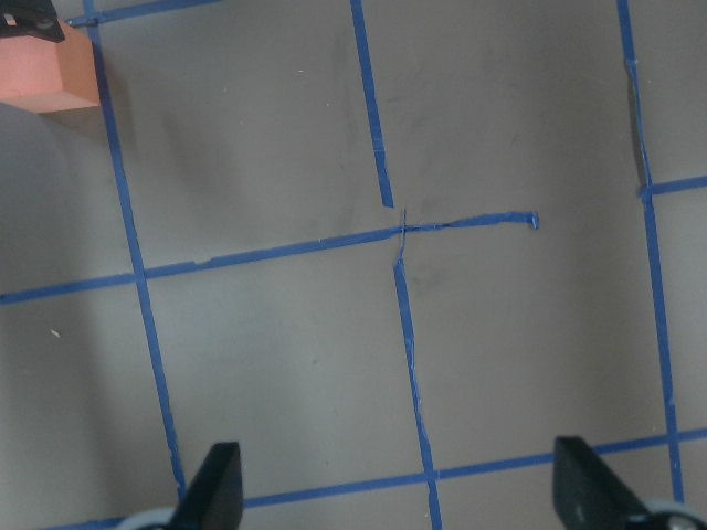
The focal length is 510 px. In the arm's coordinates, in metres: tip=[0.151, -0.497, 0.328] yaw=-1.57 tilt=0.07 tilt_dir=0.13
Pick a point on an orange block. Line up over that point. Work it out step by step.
Orange block: at (48, 76)
Spot straight below the gripper: (375, 316)
Offset right in the picture ≈ -0.263 m
Offset up in the picture ≈ 0.209 m
Picture right, in the arm's axes = (cos(yaw), sin(yaw)) = (cos(-1.57), sin(-1.57)) = (0.001, -1.000)
Picture up, in the arm's axes = (-sin(yaw), cos(yaw)) = (1.000, 0.001)
Move = offset right × picture right + offset up × picture up = -0.263 × (0.001, -1.000) + 0.209 × (1.000, 0.001) = (0.209, 0.263) m
Target = tip + move = (0.151, -0.497) + (0.209, 0.263) = (0.360, -0.234) m
Distance to move = √(0.209² + 0.263²) = 0.336 m
Already lined up (within 0.02 m)? 0.336 ≥ 0.02, so no
